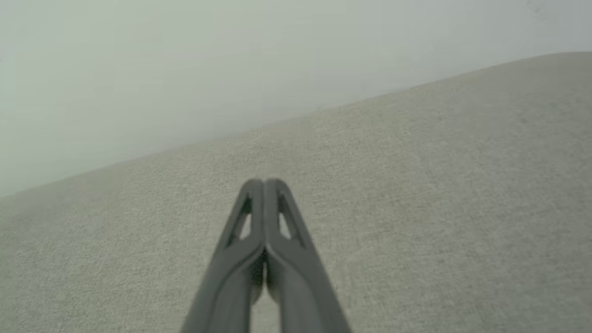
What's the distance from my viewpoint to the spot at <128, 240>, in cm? 32.2
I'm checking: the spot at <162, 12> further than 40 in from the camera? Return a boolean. False
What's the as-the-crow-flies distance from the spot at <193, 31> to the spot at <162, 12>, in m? 0.054
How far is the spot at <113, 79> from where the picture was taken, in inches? 24.2
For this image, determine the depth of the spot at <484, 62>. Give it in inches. 24.7
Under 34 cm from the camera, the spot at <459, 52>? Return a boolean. False
